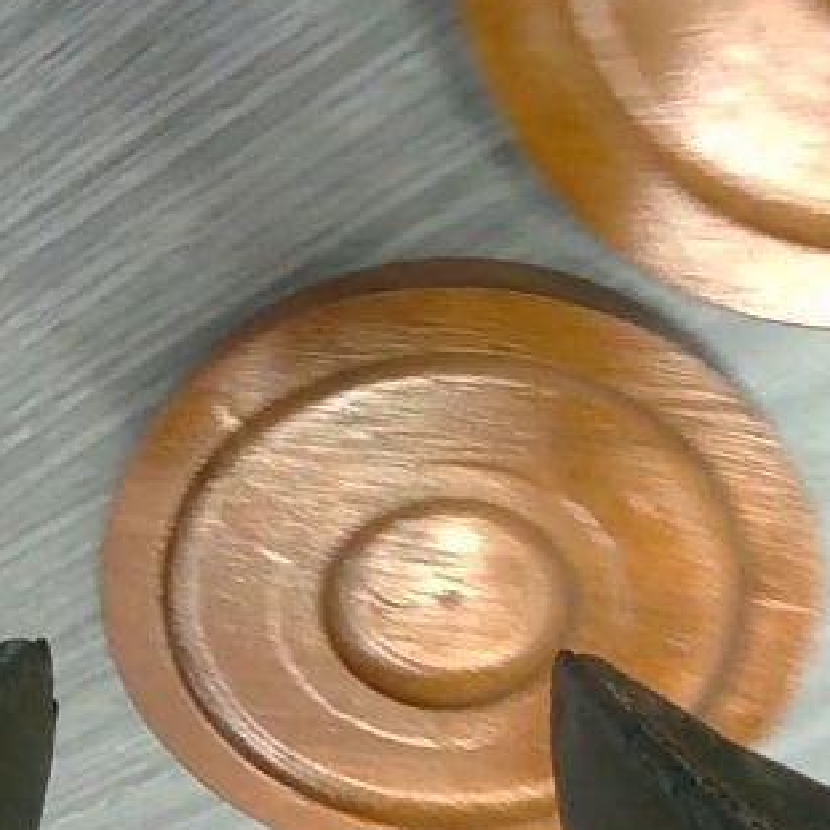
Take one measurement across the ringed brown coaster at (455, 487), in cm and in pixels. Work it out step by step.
True size ≈ 10.7 cm
Opposite edges: (159, 733), (732, 392)
Size in the image = √((732 − 159)² + (733 − 392)²) = 667 px
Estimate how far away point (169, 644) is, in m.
0.188
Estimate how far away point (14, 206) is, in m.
0.161
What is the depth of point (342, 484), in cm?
17.0
